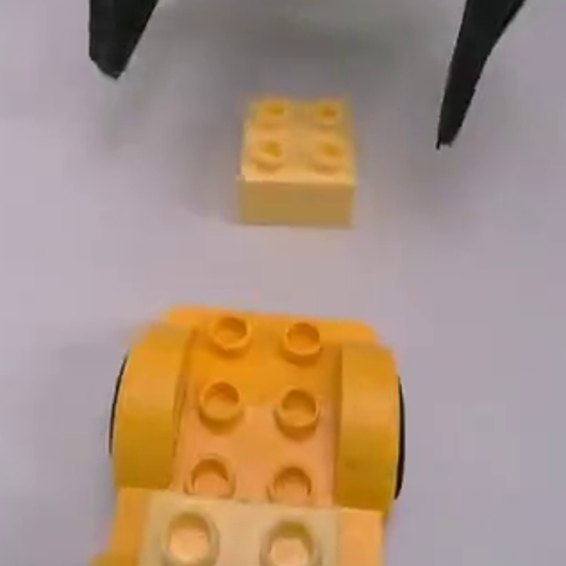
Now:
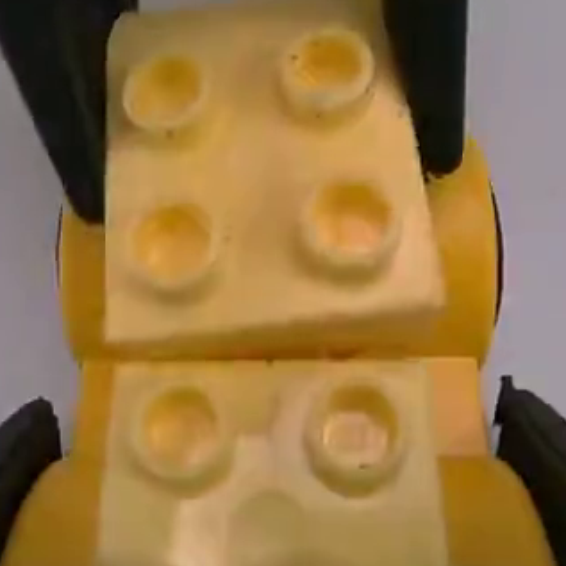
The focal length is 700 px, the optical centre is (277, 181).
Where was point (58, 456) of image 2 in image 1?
on the gripper
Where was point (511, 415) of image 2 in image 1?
on the gripper
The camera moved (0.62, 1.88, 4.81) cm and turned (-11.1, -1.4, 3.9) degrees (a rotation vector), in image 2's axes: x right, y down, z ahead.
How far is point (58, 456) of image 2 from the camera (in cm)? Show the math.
Same point in image 1: it moves with the camera, so can't triangulate
Estimated depth: about 8.1 cm
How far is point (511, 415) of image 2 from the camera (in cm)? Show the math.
Same point in image 1: it moves with the camera, so can't triangulate
Estimated depth: about 8.5 cm
